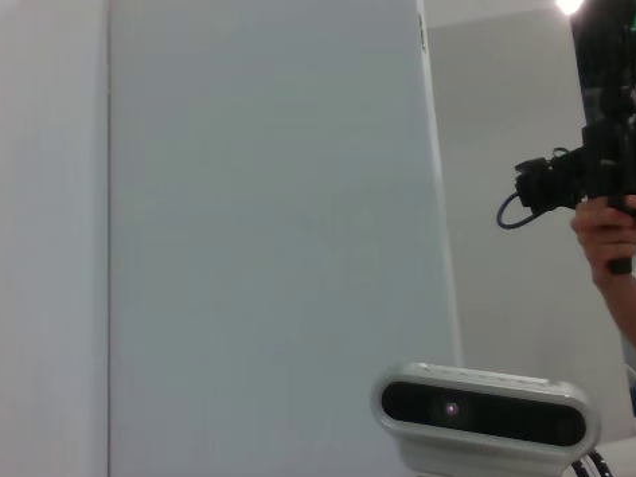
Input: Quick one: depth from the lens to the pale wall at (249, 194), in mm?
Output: 894 millimetres
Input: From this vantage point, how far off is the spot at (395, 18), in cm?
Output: 92.3 centimetres
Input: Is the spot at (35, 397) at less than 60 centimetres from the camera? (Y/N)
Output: N
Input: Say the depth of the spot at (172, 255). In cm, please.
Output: 89.0 centimetres
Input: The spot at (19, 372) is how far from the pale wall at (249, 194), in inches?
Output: 12.4 inches
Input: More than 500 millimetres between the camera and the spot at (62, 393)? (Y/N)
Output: Y
